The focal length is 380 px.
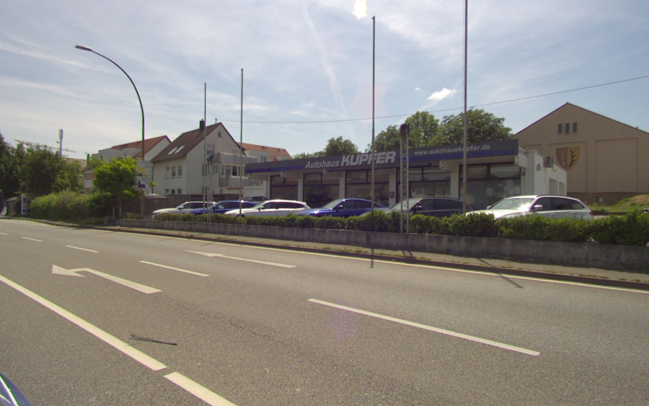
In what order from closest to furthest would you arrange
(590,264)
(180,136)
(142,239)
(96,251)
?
(590,264) → (96,251) → (142,239) → (180,136)

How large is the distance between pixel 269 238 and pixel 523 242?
28.7 feet

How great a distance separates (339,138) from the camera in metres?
57.8

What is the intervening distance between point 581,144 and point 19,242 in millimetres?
53951

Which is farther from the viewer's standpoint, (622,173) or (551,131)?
(551,131)

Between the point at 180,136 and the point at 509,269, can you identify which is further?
the point at 180,136

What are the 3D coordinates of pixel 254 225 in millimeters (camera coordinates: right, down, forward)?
(-2841, 911, 15583)

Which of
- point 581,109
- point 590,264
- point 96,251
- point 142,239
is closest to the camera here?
point 590,264

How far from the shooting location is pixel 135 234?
19.0 m

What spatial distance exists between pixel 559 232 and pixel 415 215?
142 inches

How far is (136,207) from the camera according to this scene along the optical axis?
26922 mm

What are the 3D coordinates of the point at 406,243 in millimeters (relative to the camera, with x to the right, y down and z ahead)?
(2281, 1081, 10788)

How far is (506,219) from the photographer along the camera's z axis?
925cm

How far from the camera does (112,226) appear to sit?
24.2 m

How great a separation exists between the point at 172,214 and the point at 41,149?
39622 millimetres

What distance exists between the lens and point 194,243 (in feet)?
46.9

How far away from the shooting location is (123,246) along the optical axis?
13.4 meters

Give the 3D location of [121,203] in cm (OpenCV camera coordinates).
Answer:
(-1377, 4, 2558)

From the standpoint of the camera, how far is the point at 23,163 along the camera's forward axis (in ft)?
194

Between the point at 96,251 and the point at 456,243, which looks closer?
the point at 456,243

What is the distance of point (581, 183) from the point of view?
46761 millimetres

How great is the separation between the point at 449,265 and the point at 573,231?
2.62 m

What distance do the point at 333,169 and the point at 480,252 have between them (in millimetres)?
16621
